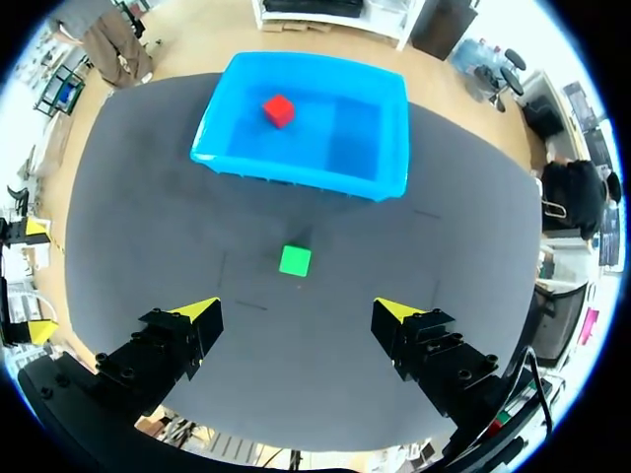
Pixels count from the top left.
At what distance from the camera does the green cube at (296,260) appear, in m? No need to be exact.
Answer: 0.22 meters
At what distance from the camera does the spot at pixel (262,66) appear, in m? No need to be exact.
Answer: 0.21 meters
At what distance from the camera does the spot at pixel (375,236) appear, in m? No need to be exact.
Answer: 0.25 meters
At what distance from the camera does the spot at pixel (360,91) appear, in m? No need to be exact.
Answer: 0.24 meters
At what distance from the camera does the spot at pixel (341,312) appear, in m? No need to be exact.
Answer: 0.25 meters
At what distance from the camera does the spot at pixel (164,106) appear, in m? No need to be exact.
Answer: 0.27 meters
